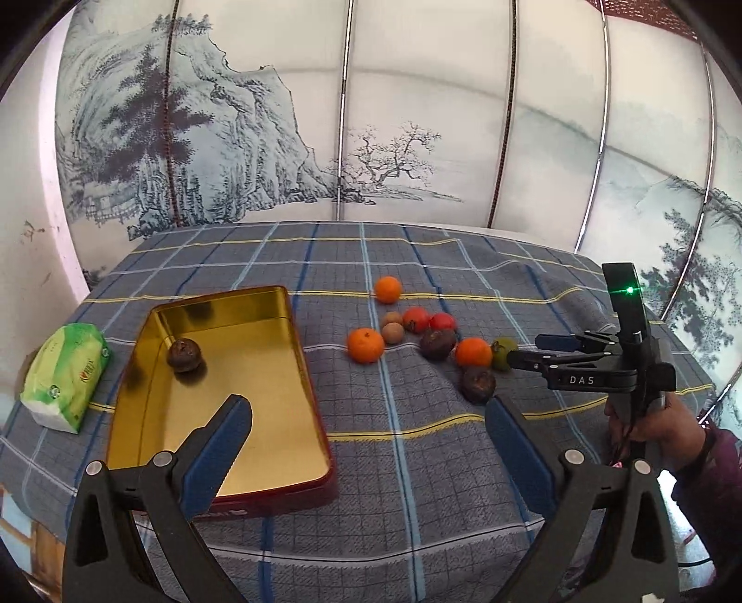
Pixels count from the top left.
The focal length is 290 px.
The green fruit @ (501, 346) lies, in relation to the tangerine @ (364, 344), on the right side of it in the image.
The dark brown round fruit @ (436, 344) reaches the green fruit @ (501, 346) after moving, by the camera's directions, 0.073 m right, 0.003 m down and 0.009 m back.
